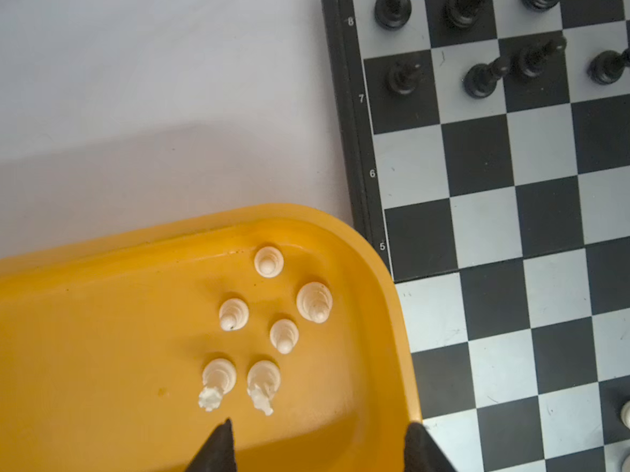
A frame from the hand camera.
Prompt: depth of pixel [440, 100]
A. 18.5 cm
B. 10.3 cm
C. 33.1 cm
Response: A.

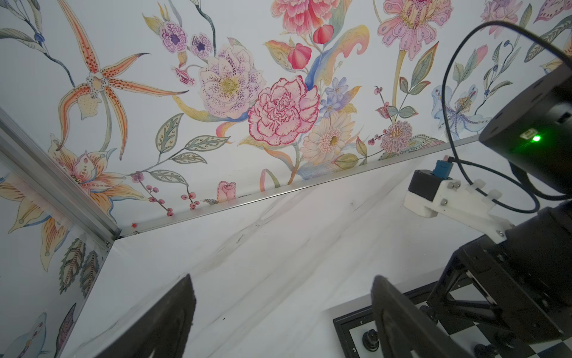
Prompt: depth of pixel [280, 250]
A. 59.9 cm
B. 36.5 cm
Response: B.

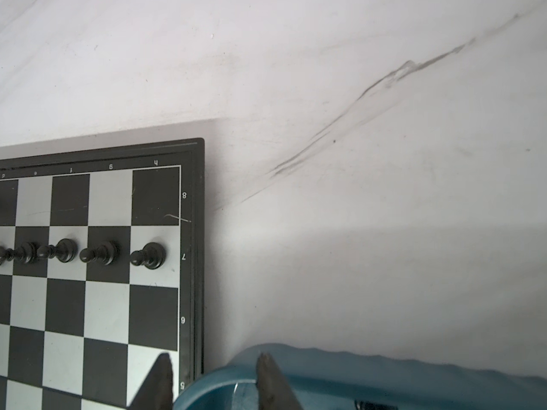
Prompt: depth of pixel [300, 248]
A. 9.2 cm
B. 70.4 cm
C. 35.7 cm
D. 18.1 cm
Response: D.

